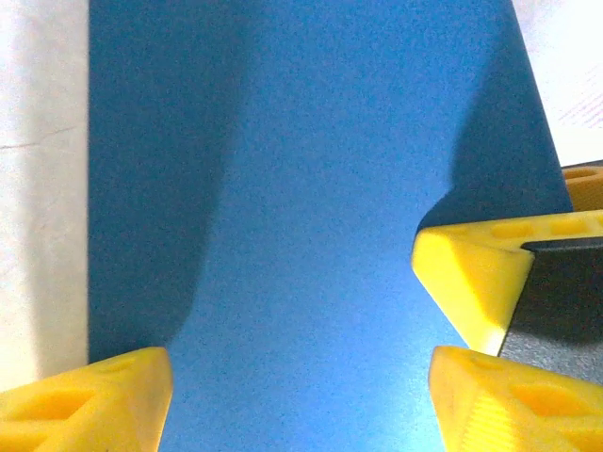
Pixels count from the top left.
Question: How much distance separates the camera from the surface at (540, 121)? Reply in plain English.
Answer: Approximately 11.8 cm.

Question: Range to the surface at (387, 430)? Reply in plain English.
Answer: It's about 13.6 cm away.

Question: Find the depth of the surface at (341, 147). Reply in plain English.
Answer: The surface at (341, 147) sits about 11.2 cm away.

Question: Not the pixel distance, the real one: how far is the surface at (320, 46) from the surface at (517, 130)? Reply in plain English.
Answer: I get 6.8 cm.

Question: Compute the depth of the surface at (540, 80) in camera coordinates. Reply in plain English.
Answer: The surface at (540, 80) sits about 27.6 cm away.

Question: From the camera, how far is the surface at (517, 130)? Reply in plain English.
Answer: It's roughly 11.6 cm from the lens.

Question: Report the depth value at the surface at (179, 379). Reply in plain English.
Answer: It's roughly 10.3 cm from the lens.

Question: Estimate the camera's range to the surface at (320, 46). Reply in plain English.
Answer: Somewhere near 10.3 cm.

